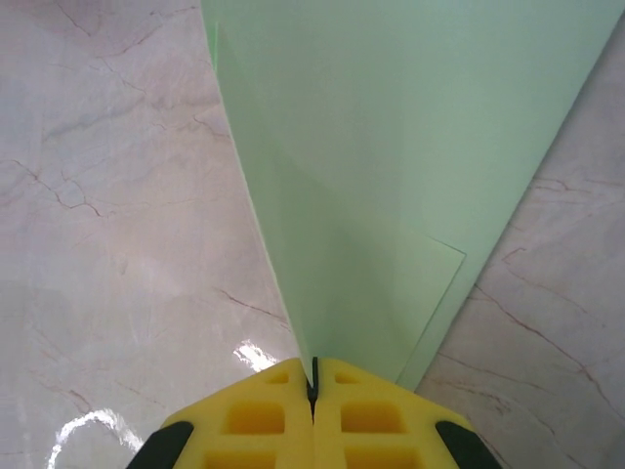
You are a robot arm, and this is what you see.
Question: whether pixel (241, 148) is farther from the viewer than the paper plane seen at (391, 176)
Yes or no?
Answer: yes

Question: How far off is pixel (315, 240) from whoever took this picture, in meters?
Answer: 0.104 m

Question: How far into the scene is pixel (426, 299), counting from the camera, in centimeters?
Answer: 8.8 cm

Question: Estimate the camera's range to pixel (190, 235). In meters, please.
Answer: 0.125 m

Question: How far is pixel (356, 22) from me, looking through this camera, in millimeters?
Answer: 108 mm

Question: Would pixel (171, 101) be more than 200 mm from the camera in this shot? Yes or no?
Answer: no

